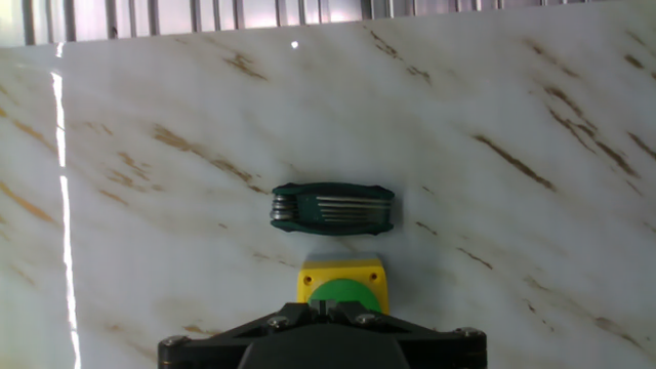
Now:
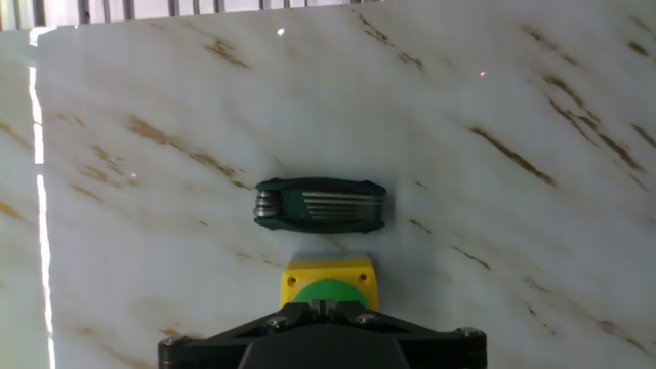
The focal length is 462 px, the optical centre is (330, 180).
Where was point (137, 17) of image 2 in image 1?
[162, 33]
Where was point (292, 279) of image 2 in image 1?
[308, 278]
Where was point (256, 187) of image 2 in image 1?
[273, 191]
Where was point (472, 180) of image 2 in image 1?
[476, 186]
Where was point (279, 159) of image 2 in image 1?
[293, 165]
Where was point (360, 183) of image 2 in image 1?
[370, 188]
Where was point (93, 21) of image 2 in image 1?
[121, 36]
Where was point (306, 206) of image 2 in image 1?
[320, 209]
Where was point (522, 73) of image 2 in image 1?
[523, 84]
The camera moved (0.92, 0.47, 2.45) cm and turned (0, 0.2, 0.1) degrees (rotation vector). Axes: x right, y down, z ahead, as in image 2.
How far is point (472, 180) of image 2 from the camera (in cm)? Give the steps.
In image 1: (476, 186)
Lens distortion: small
Without the rotation = (476, 186) rotated by (0, -0.2, -0.1) degrees = (474, 186)
Shift in y = 186 − 180 = 6 px, too small to triangulate
Depth ≈ 41.0 cm
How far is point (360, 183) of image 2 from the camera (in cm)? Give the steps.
In image 1: (370, 188)
Lens distortion: small
Without the rotation = (370, 188) rotated by (0, -0.2, -0.1) degrees = (368, 188)
Shift in x = 368 − 360 = 8 px, too small to triangulate
Depth ≈ 39.4 cm
